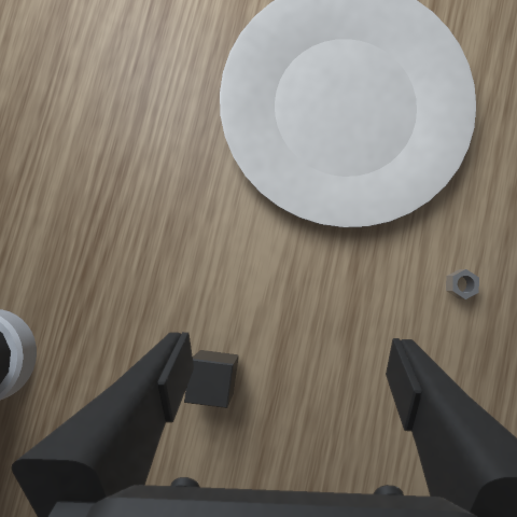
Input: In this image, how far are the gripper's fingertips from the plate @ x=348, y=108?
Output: 0.303 m.
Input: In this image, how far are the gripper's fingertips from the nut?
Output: 0.282 m.
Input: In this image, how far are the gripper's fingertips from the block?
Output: 0.199 m.
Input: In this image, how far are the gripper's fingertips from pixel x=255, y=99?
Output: 0.296 m.
